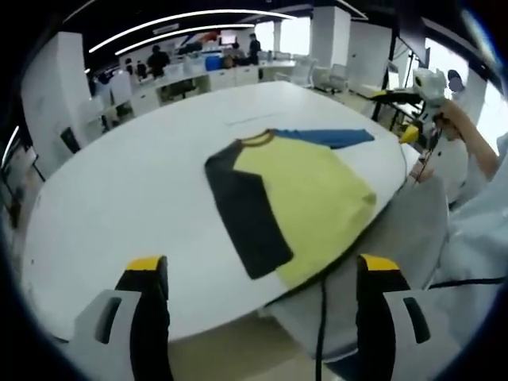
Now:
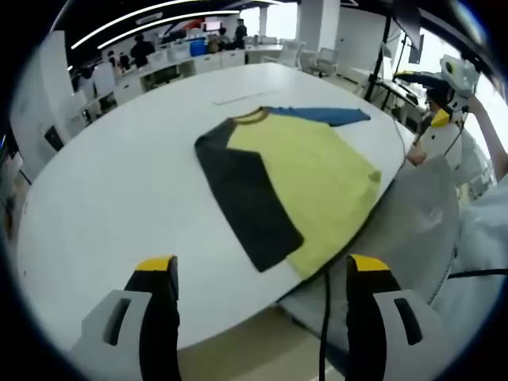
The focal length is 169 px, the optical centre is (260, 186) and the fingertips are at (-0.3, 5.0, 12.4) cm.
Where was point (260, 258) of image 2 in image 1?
[253, 267]
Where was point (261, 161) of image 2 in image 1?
[262, 183]
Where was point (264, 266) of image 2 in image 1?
[256, 274]
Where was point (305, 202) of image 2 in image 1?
[299, 222]
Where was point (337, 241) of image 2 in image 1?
[325, 258]
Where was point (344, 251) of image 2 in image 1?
[331, 266]
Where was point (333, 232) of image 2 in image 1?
[322, 249]
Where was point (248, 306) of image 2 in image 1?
[238, 308]
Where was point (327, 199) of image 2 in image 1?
[319, 219]
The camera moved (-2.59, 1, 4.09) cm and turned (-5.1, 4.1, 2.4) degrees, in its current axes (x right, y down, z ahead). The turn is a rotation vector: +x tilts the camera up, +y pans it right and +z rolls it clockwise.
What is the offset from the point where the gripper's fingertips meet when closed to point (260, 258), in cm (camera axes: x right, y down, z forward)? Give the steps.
Match in image 1: (253, 267)
Lens distortion: small
With the camera's turn undone = (253, 267) rotated by (5.1, -4.1, -2.4) degrees = (244, 250)
Parallax in x = 244 - 260 = -16 px
Pixels from centre = 244 - 260 = -16 px
Depth = (focal length * move right - pixels from centre * move ahead) / parallax = (169 * (-2.59) - (-16) * 4.09) / (-16) = (-437.71 - (-65.44)) / (-16) = -372.27 / (-16) = 23.3 cm
Right of the camera ~ -0.1 cm
Down from the camera ~ 10.5 cm
From the fingertips = (right, down, depth) - fingertips = (-0.1, 10.5, 23.3) - (-0.3, 5.0, 12.4) = (0.2, 5.5, 10.9) cm
Is that point where the fingertips would close? no
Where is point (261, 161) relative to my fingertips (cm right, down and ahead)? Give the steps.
Match in image 1: (262, 183)
Lens distortion: small
With the camera's turn undone = (262, 183) rotated by (5.1, -4.1, -2.4) degrees = (249, 168)
Parallax in x = 249 - 261 = -12 px
Pixels from centre = 249 - 260 = -11 px
Depth = (focal length * move right - pixels from centre * move ahead) / parallax = (169 * (-2.59) - (-11) * 4.09) / (-12) = (-437.71 - (-44.99)) / (-12) = -392.72 / (-12) = 32.7 cm
Right of the camera = (x - centre x) * depth / focal length = (261 - 260) * 32.7 / 169 = 0.2 cm
Down from the camera = (y - centre y) * depth / focal length = (161 - 186) * 32.7 / 169 = -4.8 cm
From the fingertips = (right, down, depth) - fingertips = (0.2, -4.8, 32.7) - (-0.3, 5.0, 12.4) = (0.5, -9.8, 20.3) cm
Is that point where the fingertips would close? no
